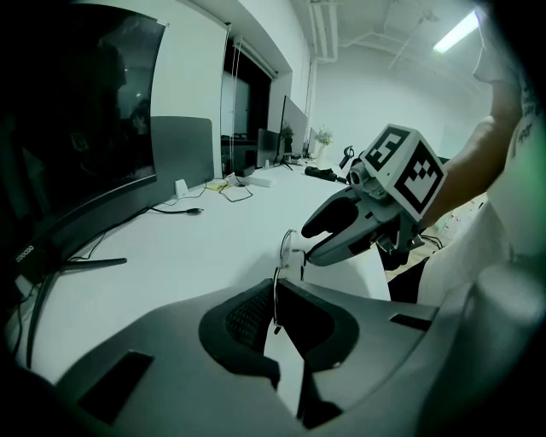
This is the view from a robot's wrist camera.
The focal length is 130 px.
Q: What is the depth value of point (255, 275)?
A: About 188 millimetres
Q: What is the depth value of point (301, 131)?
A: About 1038 millimetres
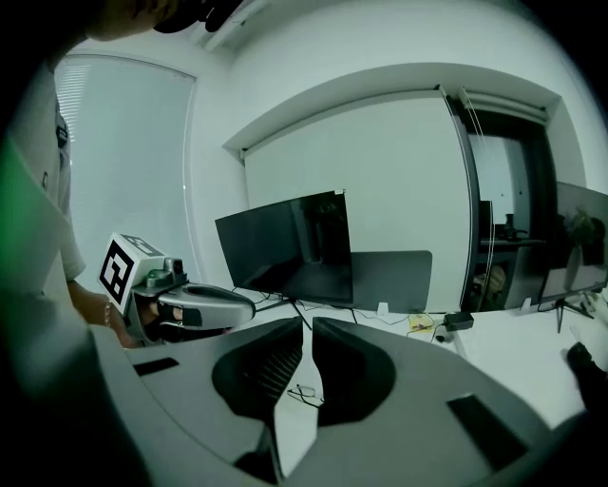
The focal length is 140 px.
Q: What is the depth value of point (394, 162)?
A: About 553 millimetres
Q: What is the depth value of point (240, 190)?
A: About 1016 millimetres
